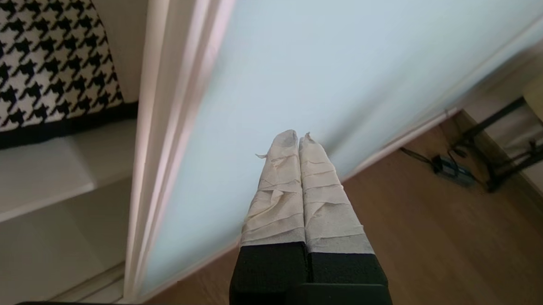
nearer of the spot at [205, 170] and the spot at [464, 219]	The spot at [205, 170]
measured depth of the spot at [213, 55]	17.7 cm
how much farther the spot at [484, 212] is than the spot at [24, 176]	119.7 cm
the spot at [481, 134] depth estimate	175.6 cm
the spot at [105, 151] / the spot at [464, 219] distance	162.5 cm
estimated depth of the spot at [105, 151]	40.4 cm
